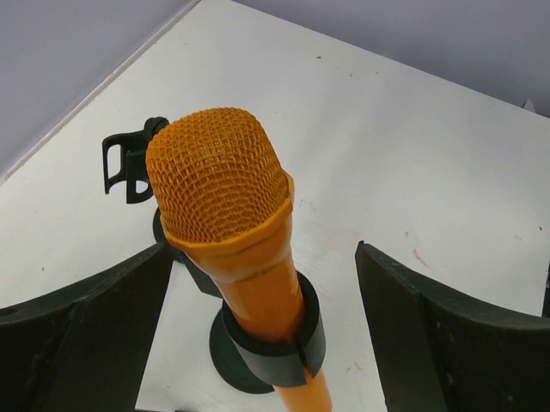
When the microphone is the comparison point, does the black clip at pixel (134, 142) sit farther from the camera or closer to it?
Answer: farther
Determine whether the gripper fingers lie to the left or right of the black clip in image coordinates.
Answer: right
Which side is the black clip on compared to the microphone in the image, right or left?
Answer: left
